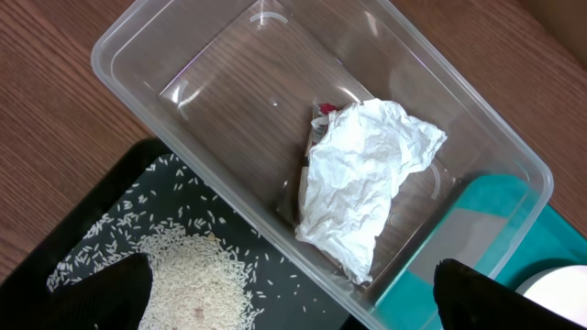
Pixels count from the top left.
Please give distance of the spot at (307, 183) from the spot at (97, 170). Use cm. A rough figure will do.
Approximately 20 cm.

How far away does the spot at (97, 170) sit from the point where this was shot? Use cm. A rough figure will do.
Close to 28 cm.

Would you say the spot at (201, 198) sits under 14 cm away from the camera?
Nope

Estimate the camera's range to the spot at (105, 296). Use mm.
It's roughly 73 mm from the lens.

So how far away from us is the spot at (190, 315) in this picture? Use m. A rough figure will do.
Maybe 0.27 m.

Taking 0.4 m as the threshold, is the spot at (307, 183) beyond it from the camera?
Nope

